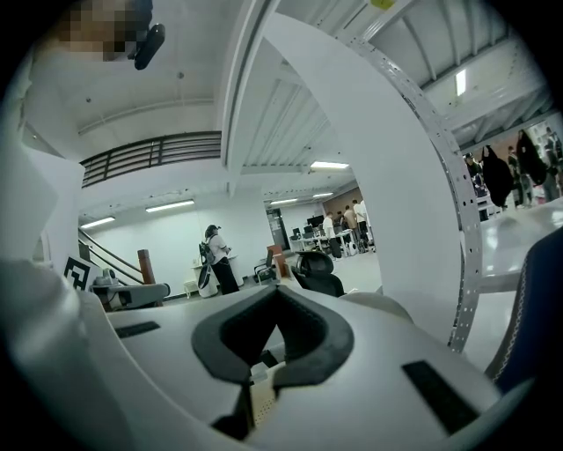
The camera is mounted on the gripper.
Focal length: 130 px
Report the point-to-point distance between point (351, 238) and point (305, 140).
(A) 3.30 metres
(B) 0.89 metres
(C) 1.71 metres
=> (A) 3.30 metres
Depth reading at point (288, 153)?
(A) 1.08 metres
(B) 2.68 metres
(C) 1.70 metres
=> (B) 2.68 metres
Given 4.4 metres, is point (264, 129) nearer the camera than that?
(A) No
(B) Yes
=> (B) Yes
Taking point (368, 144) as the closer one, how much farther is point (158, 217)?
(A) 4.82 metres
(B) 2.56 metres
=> (B) 2.56 metres
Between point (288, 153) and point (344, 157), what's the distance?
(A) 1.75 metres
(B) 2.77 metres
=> (A) 1.75 metres
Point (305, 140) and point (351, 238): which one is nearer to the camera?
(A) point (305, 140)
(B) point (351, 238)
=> (A) point (305, 140)
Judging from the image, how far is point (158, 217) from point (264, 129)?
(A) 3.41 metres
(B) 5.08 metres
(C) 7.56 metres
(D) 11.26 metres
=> (A) 3.41 metres
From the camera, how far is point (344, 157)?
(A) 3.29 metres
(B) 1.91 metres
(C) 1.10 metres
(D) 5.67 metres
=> (A) 3.29 metres
